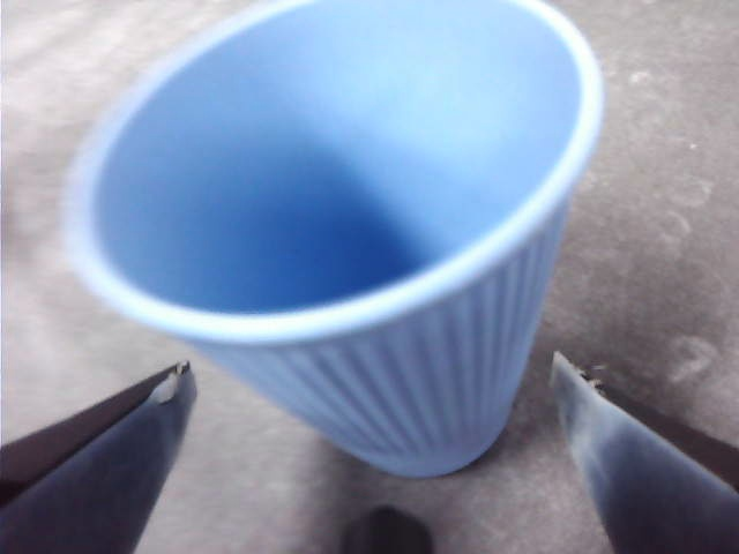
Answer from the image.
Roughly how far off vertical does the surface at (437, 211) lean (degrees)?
9°

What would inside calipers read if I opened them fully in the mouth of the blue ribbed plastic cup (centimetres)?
7.4 centimeters

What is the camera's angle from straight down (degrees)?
38°

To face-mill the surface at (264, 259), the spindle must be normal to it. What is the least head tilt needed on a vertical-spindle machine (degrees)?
82°

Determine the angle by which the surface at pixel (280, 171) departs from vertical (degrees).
8°

